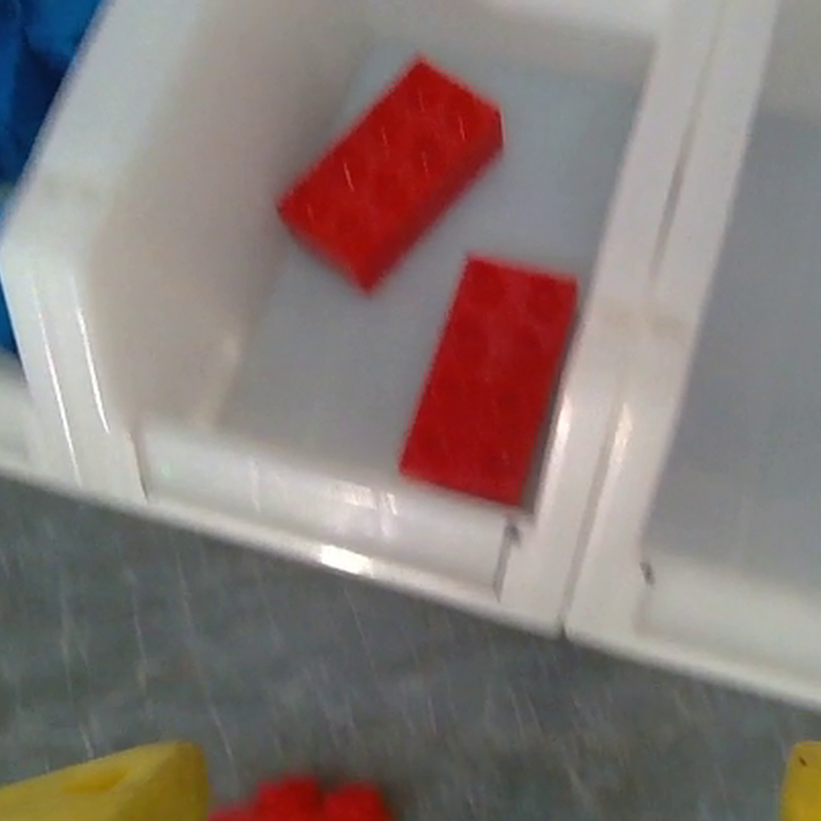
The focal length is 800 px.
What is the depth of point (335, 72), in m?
0.242
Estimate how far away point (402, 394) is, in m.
0.229
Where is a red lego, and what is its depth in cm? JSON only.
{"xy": [418, 147], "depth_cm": 22.5}
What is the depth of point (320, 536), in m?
0.187
